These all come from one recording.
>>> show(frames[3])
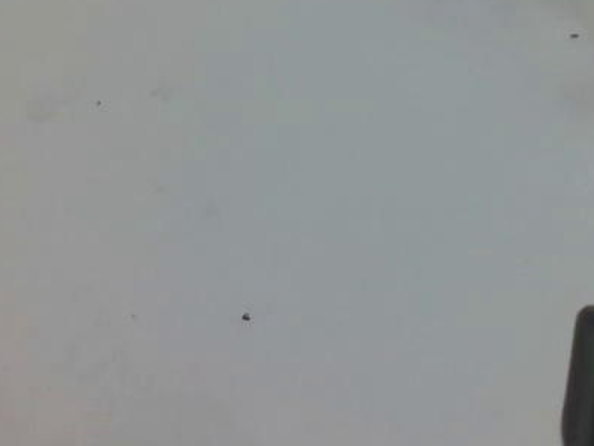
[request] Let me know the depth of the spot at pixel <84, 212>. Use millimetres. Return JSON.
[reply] {"estimate_mm": 372}
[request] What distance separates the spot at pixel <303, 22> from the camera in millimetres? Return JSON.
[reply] {"estimate_mm": 425}
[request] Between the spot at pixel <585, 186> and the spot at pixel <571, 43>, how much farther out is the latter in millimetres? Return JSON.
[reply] {"estimate_mm": 53}
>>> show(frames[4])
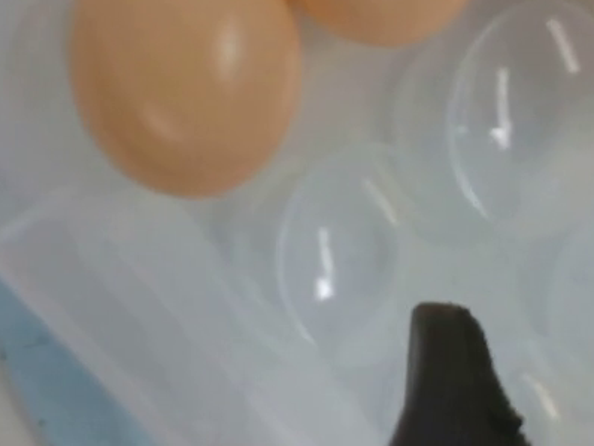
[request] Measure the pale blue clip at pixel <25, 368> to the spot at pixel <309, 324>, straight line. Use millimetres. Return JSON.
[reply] {"estimate_mm": 67}
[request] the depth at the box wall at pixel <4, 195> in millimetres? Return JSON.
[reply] {"estimate_mm": 206}
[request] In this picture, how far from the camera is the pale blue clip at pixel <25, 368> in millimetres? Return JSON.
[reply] {"estimate_mm": 215}
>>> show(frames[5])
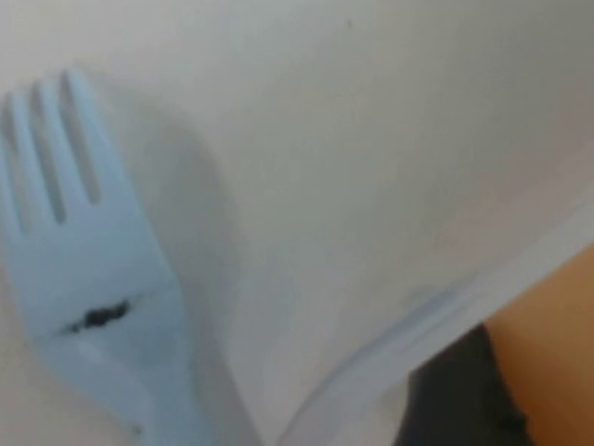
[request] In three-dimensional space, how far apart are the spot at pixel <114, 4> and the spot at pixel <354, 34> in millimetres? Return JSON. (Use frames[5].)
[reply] {"estimate_mm": 42}
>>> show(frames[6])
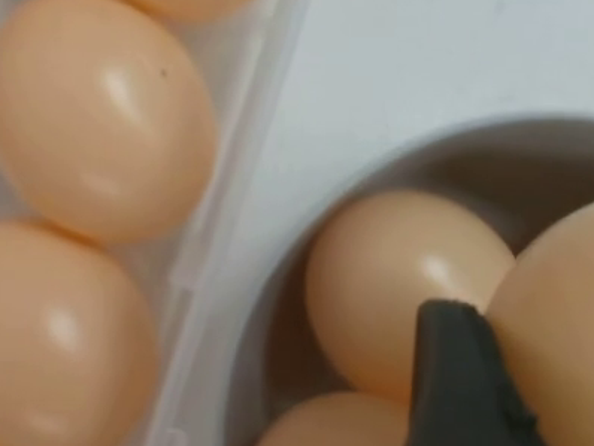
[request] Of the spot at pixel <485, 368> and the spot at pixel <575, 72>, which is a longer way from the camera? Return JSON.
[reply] {"estimate": "spot at pixel <575, 72>"}
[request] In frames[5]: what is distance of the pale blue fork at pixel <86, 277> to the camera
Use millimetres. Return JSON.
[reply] {"estimate_mm": 153}
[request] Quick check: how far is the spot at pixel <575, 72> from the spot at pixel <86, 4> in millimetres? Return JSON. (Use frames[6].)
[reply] {"estimate_mm": 112}
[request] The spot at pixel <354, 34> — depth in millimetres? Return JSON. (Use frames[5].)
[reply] {"estimate_mm": 148}
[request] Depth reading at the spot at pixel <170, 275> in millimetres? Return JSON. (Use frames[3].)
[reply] {"estimate_mm": 333}
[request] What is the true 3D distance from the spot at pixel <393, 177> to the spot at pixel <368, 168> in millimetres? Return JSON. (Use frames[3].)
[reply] {"estimate_mm": 12}
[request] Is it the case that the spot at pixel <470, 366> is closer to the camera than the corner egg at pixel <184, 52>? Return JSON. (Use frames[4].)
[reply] {"estimate": true}
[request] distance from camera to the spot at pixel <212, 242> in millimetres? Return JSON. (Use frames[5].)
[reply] {"estimate_mm": 157}
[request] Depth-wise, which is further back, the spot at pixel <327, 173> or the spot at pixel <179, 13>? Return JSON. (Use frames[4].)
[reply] {"estimate": "spot at pixel <327, 173>"}
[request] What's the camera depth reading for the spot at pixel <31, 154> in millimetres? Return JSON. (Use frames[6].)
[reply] {"estimate_mm": 171}
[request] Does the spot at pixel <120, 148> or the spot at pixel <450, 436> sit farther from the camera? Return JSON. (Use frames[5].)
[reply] {"estimate": "spot at pixel <120, 148>"}
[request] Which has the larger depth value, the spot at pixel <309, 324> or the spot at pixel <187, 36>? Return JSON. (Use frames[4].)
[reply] {"estimate": "spot at pixel <309, 324>"}
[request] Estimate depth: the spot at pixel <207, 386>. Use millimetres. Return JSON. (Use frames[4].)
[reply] {"estimate_mm": 217}
